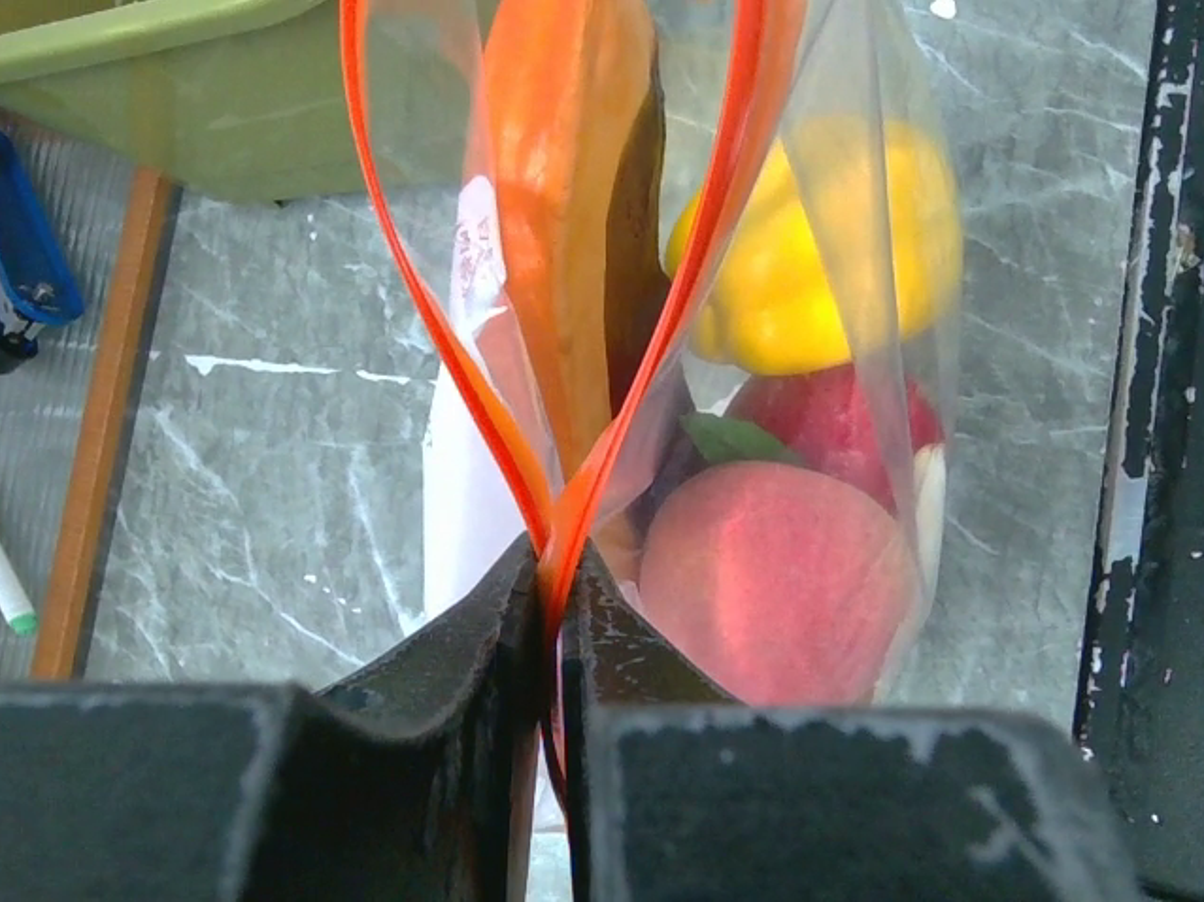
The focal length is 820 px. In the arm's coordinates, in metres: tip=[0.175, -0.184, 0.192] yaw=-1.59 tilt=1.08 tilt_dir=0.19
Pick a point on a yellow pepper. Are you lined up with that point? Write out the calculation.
Yellow pepper: at (770, 331)
Going straight down, the gripper lands at: (742, 567)
Gap right in the image ≈ 0.028 m
Gap up in the image ≈ 0.064 m
Image right, in the arm's axes = (cos(yaw), sin(yaw)) = (cos(-1.59), sin(-1.59)) = (-0.019, -1.000)
Image up, in the arm's axes = (-sin(yaw), cos(yaw)) = (1.000, -0.019)
Move = gap right × image right + gap up × image up = 0.028 × (-0.019, -1.000) + 0.064 × (1.000, -0.019) = (0.063, -0.029) m
Goal = tip + move = (0.175, -0.184) + (0.063, -0.029) = (0.238, -0.213) m
Distance to move = √(0.063² + (-0.029)²) = 0.069 m
Lined up (within 0.02 m)? 0.069 ≥ 0.02, so no
